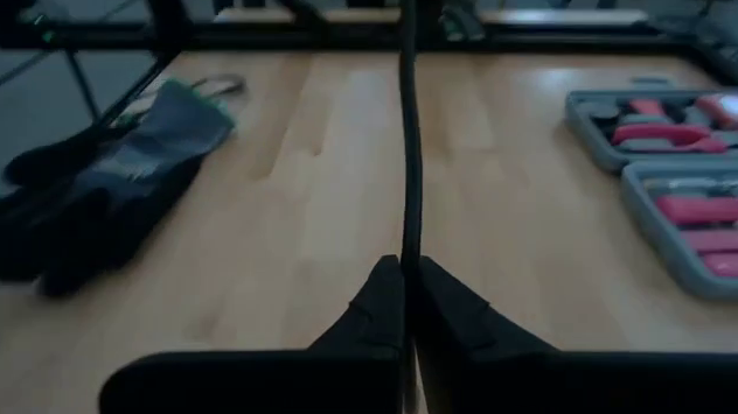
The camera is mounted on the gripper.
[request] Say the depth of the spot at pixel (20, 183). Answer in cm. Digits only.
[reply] 28.8
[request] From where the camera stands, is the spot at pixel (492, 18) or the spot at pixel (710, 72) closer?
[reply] spot at pixel (710, 72)
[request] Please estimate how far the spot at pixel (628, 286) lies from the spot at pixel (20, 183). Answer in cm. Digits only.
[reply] 45.1
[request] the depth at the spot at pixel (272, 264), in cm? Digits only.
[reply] 27.6
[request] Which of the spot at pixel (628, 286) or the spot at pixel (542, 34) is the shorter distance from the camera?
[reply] spot at pixel (628, 286)
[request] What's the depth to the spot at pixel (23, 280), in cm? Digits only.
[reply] 24.6
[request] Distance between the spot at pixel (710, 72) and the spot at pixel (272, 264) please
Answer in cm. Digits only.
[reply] 56.9
